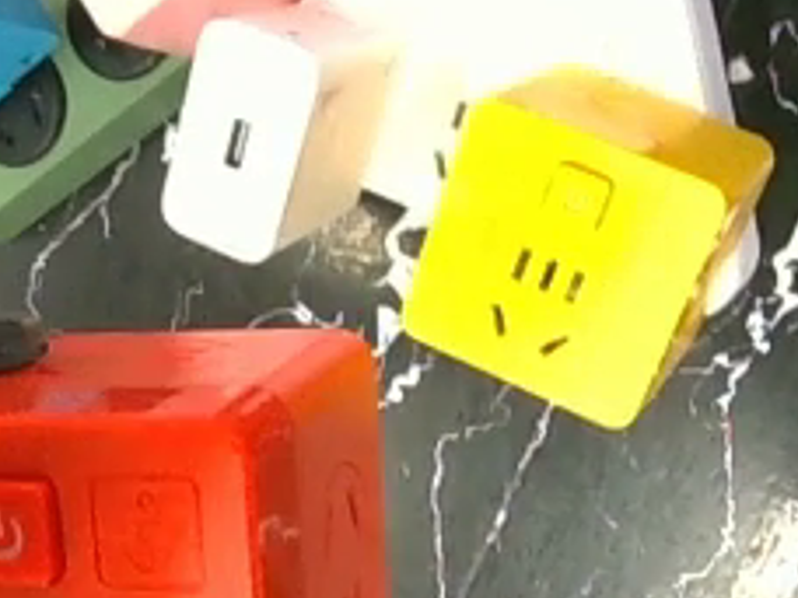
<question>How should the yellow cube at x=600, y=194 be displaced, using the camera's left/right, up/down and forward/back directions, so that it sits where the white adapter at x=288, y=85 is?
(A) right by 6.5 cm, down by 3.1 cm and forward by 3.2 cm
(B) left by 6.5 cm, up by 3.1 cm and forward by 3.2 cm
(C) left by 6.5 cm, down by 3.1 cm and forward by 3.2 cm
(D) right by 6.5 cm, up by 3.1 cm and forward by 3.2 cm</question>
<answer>(B)</answer>
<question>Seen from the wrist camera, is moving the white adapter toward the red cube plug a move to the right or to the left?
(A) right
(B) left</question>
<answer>(B)</answer>
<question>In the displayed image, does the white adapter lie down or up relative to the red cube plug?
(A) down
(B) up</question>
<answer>(B)</answer>
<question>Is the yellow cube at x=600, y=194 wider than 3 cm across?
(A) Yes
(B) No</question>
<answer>(A)</answer>
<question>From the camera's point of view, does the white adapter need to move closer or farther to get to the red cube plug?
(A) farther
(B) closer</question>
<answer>(B)</answer>
